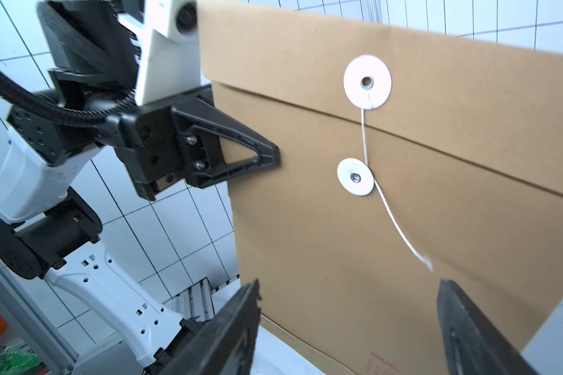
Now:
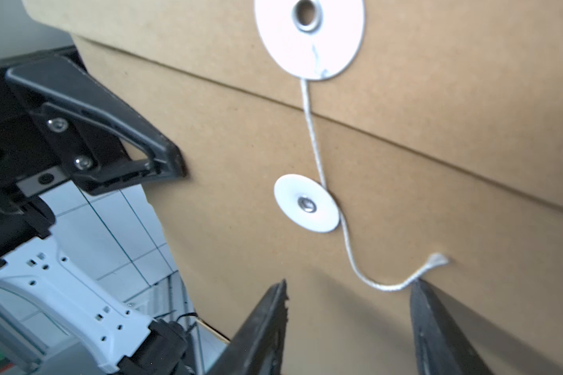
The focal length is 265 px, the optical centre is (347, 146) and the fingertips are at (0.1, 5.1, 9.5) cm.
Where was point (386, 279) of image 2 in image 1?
[404, 230]
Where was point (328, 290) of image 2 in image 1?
[363, 244]
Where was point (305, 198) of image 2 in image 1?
[355, 174]
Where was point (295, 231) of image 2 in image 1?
[346, 196]
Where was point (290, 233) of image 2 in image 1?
[342, 198]
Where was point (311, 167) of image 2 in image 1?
[360, 154]
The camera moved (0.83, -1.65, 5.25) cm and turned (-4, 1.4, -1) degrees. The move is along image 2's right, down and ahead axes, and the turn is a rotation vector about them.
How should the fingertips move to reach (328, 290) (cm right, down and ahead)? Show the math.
Same point in image 1: (363, 244)
Lens distortion: small
Without the rotation = (363, 244) rotated by (4, -1.4, 1) degrees = (355, 224)
Disparity in y = 224 − 290 = -66 px
Pixels from centre = 224 − 146 = 78 px
Depth = (focal length × move down − pixels from centre × move ahead) / disparity = (265 × (-1.65) − 78 × 5.25) / (-66) = (-437.25 − 409.5) / (-66) = -846.75 / (-66) = 12.8 cm
Right of the camera ≈ -0.9 cm
Down from the camera ≈ 6.5 cm
Offset = (right, down, depth) − fingertips = (-0.9, 6.5, 12.8) − (0.1, 5.1, 9.5) = (-1.0, 1.4, 3.3) cm
Between the fingers? no
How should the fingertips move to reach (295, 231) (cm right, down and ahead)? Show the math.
Same point in image 1: (346, 196)
Lens distortion: small
Without the rotation = (346, 196) rotated by (4, -1.4, 1) degrees = (339, 177)
Disparity in y = 177 − 231 = -54 px
Pixels from centre = 177 − 146 = 31 px
Depth = (focal length × move down − pixels from centre × move ahead) / disparity = (265 × (-1.65) − 31 × 5.25) / (-54) = (-437.25 − 162.75) / (-54) = -600 / (-54) = 11.1 cm
Right of the camera ≈ -2.2 cm
Down from the camera ≈ 3.3 cm
Offset = (right, down, depth) − fingertips = (-2.2, 3.3, 11.1) − (0.1, 5.1, 9.5) = (-2.3, -1.8, 1.6) cm
Between the fingers? no
